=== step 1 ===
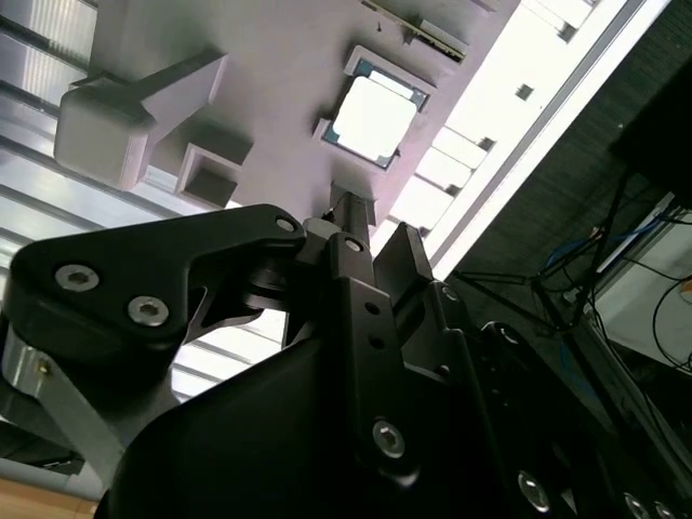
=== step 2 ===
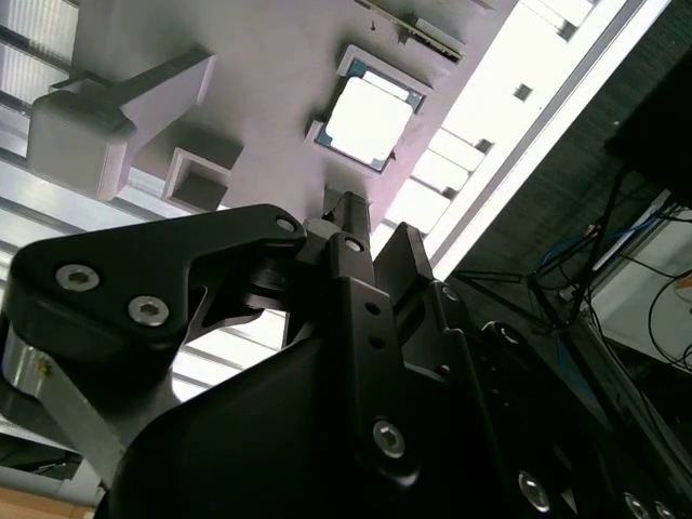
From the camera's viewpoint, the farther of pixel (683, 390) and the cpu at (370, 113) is pixel (683, 390).
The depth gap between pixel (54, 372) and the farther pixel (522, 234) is 1.224 meters.
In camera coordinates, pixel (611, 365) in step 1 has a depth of 1.031 meters.
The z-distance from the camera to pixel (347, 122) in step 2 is 0.257 meters.
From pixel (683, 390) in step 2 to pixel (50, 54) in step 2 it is 2.025 meters.
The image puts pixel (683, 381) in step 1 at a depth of 1.514 meters.
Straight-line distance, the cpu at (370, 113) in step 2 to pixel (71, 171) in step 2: 0.164 meters.
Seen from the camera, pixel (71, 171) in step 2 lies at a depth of 0.143 meters.
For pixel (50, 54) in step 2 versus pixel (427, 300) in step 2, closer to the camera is pixel (427, 300) in step 2.
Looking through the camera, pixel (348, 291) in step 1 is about 0.098 meters away.
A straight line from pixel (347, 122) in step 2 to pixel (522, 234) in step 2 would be 1.167 meters long.
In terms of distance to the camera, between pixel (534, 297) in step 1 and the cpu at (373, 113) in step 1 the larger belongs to pixel (534, 297) in step 1.
